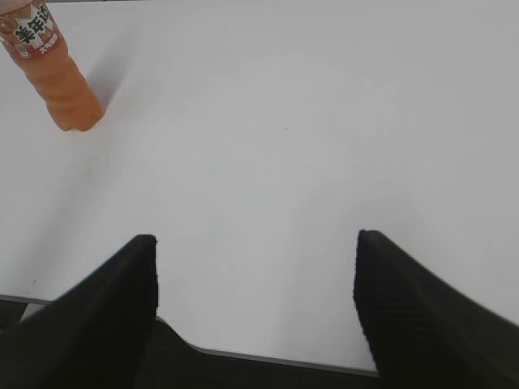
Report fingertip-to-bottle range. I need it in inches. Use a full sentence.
Measured at the fingertips, my distance to the bottle is 12.2 in.

